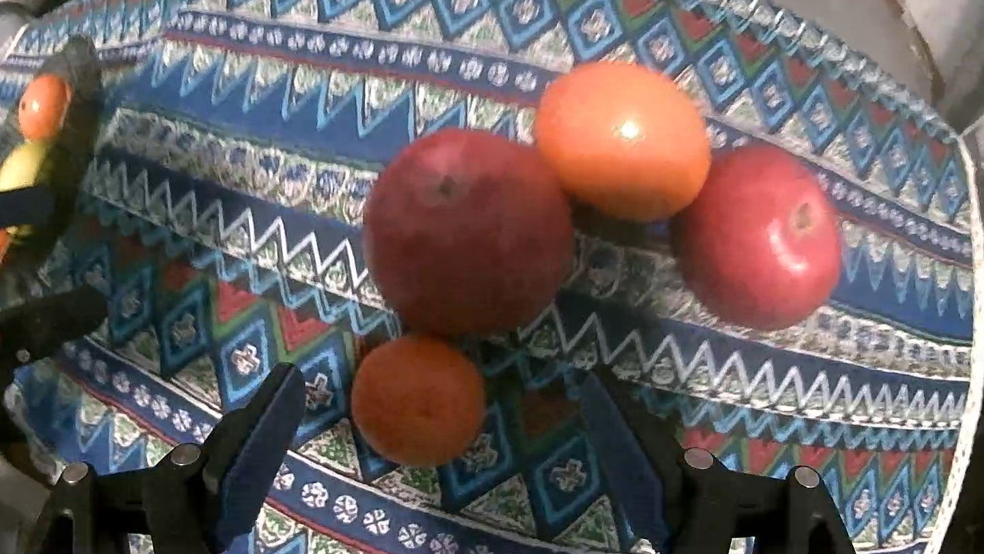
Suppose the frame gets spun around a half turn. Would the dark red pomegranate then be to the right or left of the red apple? right
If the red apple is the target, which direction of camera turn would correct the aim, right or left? right
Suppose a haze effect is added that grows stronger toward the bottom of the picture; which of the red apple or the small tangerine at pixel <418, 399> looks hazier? the small tangerine
